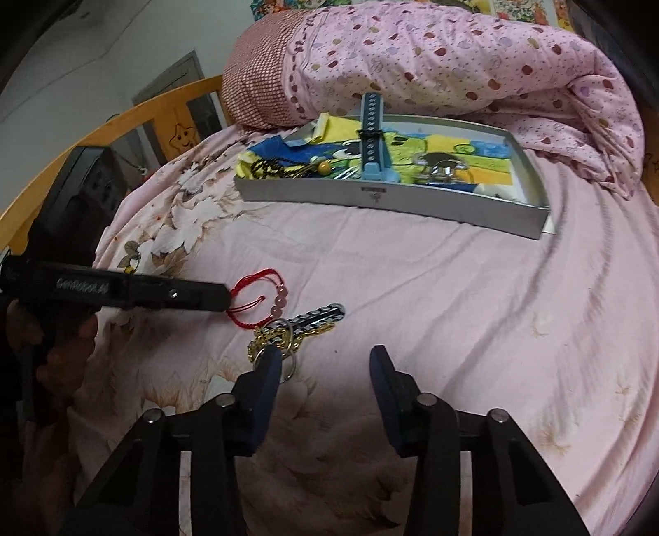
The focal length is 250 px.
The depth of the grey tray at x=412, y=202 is 20.3 cm.
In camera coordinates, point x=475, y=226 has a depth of 18.8 cm.
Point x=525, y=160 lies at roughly 20.5 cm from the camera.
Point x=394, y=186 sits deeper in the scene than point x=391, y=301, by 4.0 cm.
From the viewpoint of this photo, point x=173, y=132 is 47.0 cm away.
